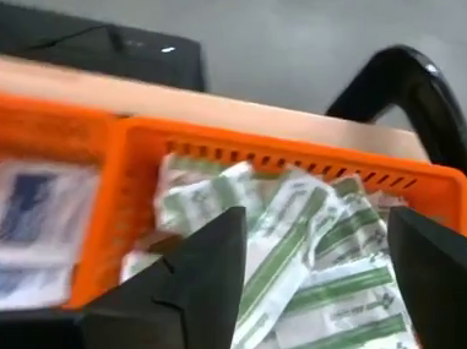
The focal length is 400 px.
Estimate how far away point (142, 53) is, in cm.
56.4
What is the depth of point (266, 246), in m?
0.156
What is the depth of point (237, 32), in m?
1.134
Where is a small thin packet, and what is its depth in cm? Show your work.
Location: (193, 203)
Edges: (157, 221), (258, 190)
Size in pixels = √((258 - 157)² + (221 - 190)²) = 106 px
Real size ≈ 4.2 cm
Distance = focal length · real size / size in pixels = 400 · 4.2 / 106 = 15.8 cm
